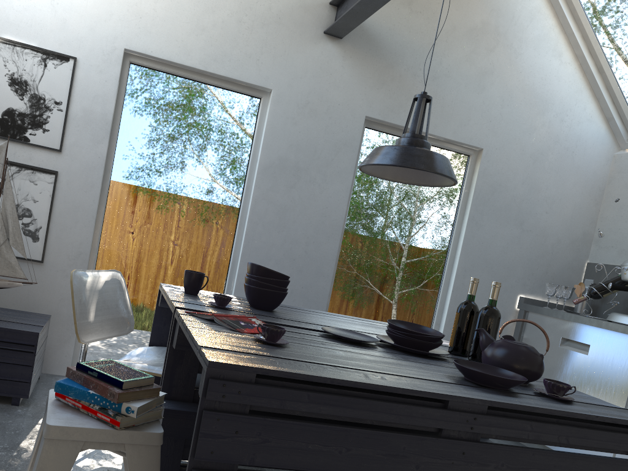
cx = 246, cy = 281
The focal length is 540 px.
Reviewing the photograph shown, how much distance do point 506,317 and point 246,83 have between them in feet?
8.79

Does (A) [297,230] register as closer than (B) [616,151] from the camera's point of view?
Yes

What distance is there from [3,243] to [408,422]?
234 cm

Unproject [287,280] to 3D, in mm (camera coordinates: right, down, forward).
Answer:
(191, -3, 2542)

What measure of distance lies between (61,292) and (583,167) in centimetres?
406

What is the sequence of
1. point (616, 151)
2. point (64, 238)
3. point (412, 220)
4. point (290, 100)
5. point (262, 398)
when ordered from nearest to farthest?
point (262, 398) → point (64, 238) → point (290, 100) → point (412, 220) → point (616, 151)

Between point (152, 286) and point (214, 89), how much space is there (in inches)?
55.1

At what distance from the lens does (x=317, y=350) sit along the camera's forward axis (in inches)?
70.0

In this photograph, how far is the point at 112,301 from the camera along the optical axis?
2.69 metres

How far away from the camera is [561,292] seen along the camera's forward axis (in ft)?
13.1

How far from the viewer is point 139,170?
11.6 ft

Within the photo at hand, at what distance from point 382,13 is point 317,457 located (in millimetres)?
3362

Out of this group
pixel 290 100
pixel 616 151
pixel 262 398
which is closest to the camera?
pixel 262 398

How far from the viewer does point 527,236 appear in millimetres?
4194

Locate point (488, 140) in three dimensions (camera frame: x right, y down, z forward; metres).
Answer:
(1.81, -1.06, 4.02)

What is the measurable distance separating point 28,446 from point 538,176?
13.1 feet

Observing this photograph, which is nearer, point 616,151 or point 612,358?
point 612,358

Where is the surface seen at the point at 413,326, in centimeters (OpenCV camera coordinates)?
(71, 19, 231)

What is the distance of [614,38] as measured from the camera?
387 centimetres

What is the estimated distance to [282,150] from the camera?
3660 millimetres

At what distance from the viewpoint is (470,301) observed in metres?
2.33

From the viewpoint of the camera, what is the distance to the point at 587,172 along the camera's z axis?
167 inches
